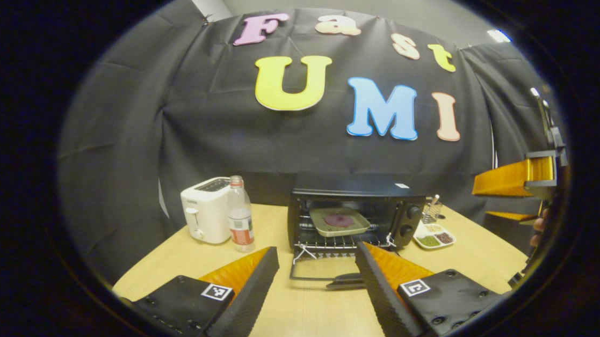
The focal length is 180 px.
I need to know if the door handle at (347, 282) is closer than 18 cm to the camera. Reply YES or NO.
NO
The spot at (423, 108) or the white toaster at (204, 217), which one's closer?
The white toaster at (204, 217)
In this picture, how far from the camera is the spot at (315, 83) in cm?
66.6 cm
